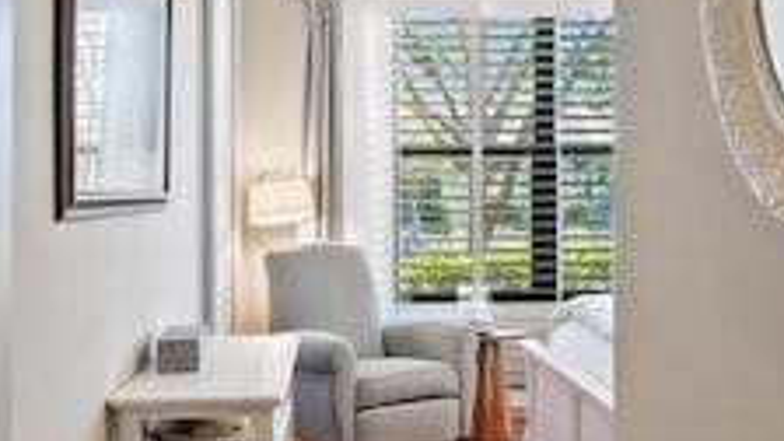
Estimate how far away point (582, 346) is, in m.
3.991
